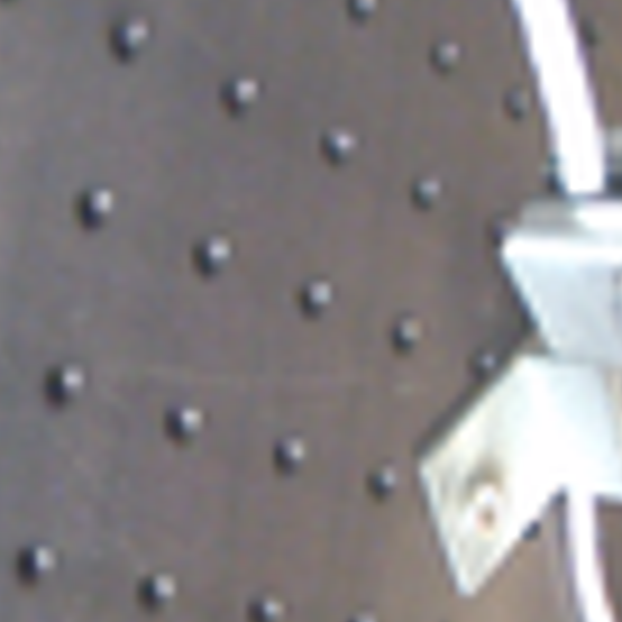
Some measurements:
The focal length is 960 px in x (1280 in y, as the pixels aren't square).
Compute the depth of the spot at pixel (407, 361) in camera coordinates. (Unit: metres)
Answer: ~0.211 m.
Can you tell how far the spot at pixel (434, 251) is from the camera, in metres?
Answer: ~0.216 m.
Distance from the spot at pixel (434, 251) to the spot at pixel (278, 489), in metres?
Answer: ~0.055 m.
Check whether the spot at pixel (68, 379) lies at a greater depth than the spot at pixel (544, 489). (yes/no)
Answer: No.
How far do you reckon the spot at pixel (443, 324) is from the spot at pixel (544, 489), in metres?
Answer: ~0.044 m.
